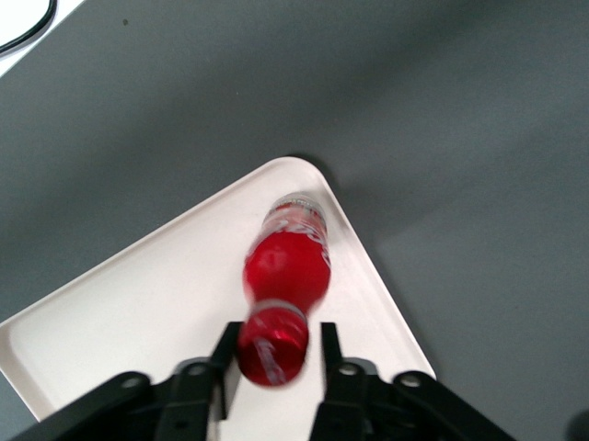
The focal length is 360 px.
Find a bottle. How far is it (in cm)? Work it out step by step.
Pixel: (287, 266)
Opposite edges: (245, 291), (323, 296)
Size in pixels = √((323 − 245)² + (296 − 291)²) = 78 px
Actual size ≈ 4.0 cm
Depth = focal length × actual size / size in pixels = 360 × 4.0 / 78 = 18.5 cm
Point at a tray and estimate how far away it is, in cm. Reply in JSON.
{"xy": [139, 313], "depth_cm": 32.6}
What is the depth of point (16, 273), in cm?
32.7
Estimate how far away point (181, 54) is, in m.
0.28
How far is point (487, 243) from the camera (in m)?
0.29
